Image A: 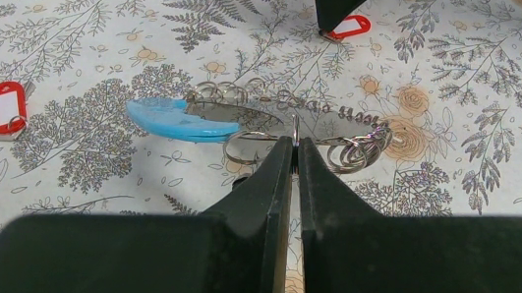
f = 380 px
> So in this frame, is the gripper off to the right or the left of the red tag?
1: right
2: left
1
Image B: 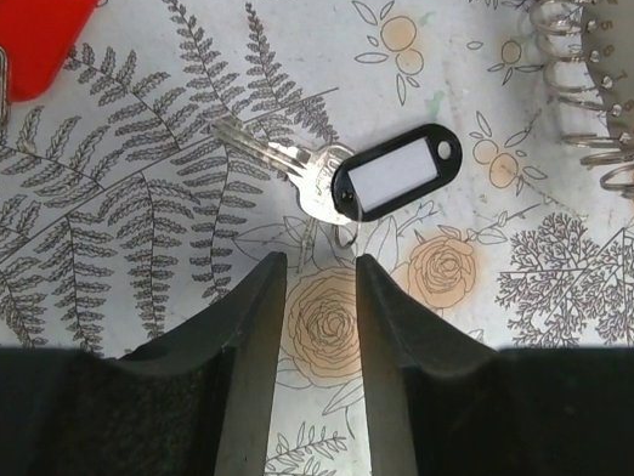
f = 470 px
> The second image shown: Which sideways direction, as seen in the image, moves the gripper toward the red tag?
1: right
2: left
2
